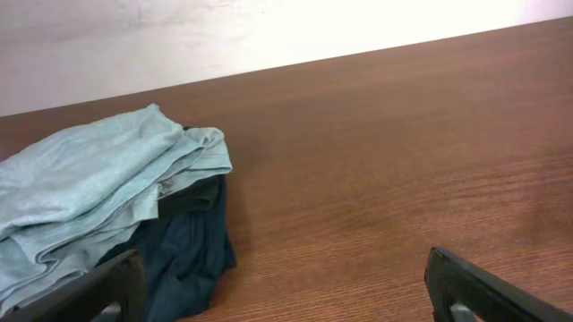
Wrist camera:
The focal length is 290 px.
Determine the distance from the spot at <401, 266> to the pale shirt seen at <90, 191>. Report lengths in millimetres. 256 mm.
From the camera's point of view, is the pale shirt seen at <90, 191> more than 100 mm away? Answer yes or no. Yes.
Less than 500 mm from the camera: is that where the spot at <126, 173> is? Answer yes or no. Yes.
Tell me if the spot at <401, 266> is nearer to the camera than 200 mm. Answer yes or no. No.
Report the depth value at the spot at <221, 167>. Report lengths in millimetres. 309 mm.
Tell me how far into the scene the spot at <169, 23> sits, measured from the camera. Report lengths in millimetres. 521 mm.
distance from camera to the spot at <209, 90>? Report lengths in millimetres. 548 mm.
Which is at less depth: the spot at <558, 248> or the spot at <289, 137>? The spot at <558, 248>.
